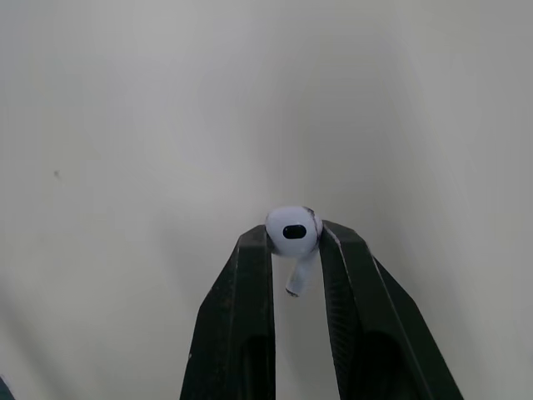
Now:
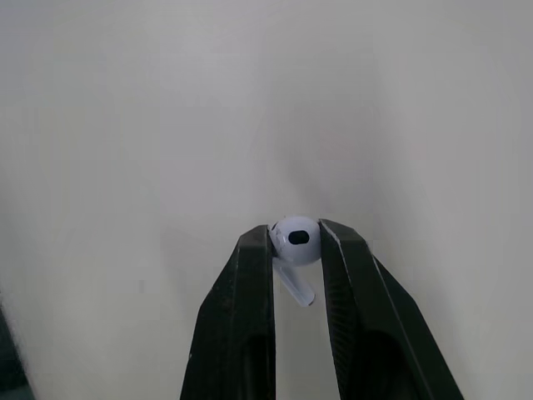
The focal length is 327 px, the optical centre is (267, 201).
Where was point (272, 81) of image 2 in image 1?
out of view
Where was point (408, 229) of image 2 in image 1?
[357, 98]
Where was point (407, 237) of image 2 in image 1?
[357, 108]
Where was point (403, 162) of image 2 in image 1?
[347, 17]
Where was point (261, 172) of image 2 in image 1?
[177, 36]
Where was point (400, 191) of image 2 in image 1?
[345, 52]
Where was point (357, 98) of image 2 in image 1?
out of view
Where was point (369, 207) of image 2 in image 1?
[309, 72]
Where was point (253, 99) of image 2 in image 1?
out of view
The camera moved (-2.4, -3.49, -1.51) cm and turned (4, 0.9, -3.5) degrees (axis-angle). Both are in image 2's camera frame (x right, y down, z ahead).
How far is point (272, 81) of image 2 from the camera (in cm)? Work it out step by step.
Same point in image 1: out of view, so can't triangulate
Depth ≈ 11.6 cm
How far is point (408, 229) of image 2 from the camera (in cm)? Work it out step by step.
Same point in image 1: (357, 98)
Lens distortion: small
Without the rotation = (357, 98) rotated by (-4, -0.9, 3.5) degrees = (355, 128)
Shift in y = 128 − 229 = -101 px
Pixels from centre = 128 − 201 = -73 px
Depth = (focal length × move down − pixels from centre × move ahead) / shift = (327 × (-3.49) − (-73) × (-1.51)) / (-101) = (-1141.23 − 110.23) / (-101) = -1251.46 / (-101) = 12.4 cm
